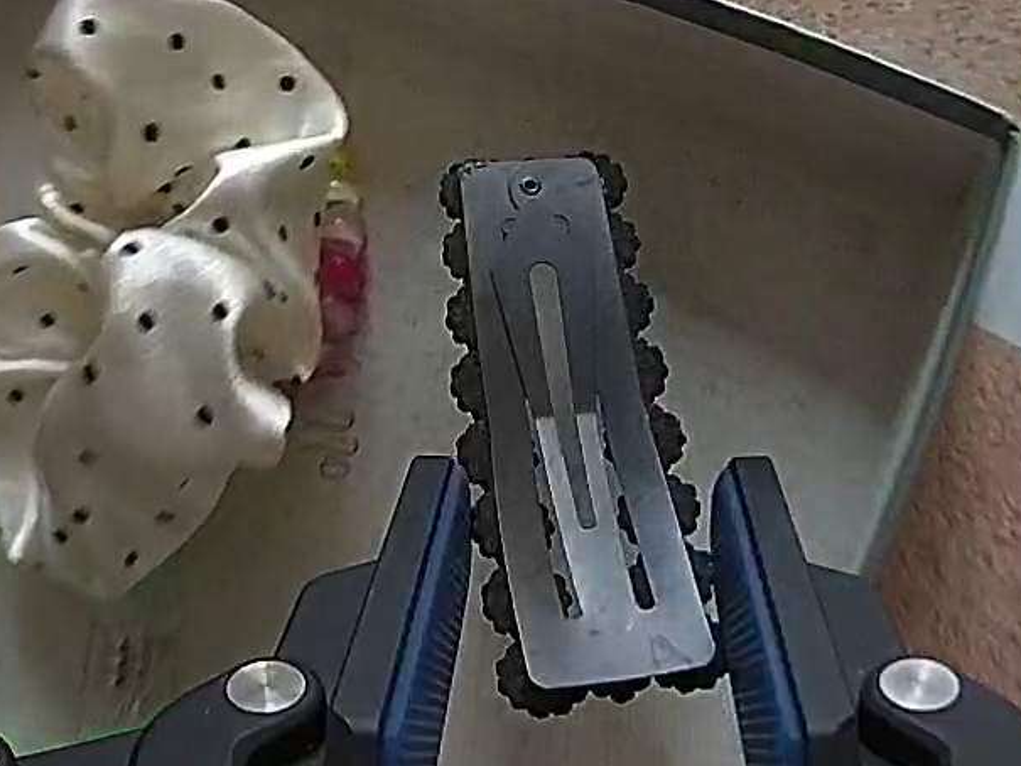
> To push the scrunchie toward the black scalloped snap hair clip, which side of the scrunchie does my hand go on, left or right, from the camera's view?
left
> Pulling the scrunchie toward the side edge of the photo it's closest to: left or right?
left
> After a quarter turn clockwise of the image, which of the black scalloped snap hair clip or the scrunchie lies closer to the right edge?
the scrunchie
